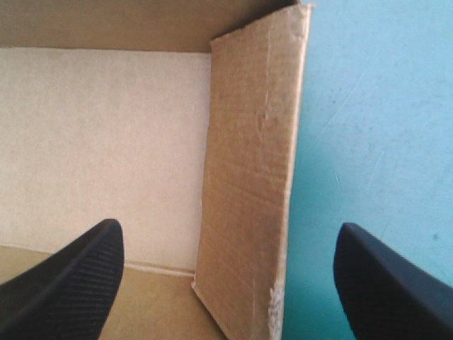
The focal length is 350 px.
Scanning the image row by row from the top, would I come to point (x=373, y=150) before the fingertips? yes
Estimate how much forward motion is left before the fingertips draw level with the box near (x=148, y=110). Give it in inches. 6.5
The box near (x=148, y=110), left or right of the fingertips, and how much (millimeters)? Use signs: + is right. -62
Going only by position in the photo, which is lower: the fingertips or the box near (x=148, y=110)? the fingertips
